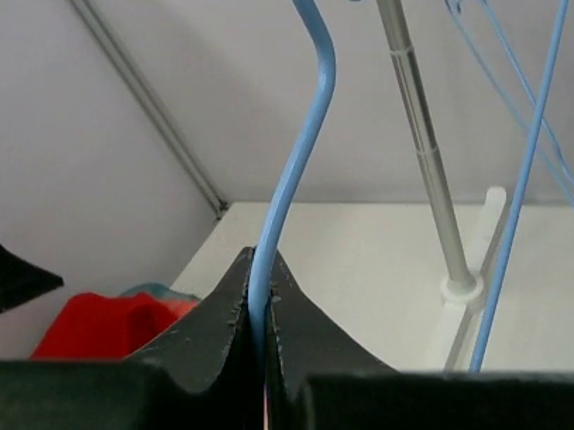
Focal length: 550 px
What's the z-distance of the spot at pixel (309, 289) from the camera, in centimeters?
The spot at pixel (309, 289) lies at roughly 87cm from the camera.
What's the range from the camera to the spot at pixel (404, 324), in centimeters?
The range from the camera to the spot at pixel (404, 324) is 74cm.
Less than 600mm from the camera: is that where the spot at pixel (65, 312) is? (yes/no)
no
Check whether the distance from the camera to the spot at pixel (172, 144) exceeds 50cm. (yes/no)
yes
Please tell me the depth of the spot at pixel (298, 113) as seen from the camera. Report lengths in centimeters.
The spot at pixel (298, 113) is at a depth of 92cm.
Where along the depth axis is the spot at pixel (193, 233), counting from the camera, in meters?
The spot at pixel (193, 233) appears at a camera distance of 1.18m.
